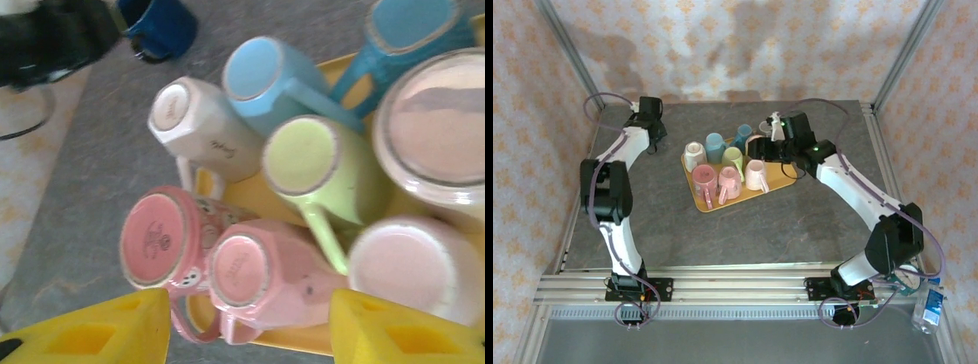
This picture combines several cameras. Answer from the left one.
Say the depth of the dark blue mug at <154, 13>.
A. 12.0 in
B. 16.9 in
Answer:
B
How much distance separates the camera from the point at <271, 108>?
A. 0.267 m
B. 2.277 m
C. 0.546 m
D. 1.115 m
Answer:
A
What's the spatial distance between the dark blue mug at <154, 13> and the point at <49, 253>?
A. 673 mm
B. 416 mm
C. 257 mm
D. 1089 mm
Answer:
B
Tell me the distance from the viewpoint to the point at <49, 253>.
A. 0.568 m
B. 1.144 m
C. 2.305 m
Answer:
A
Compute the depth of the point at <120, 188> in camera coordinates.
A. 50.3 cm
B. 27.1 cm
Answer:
A
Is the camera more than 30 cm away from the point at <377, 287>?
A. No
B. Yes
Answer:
A
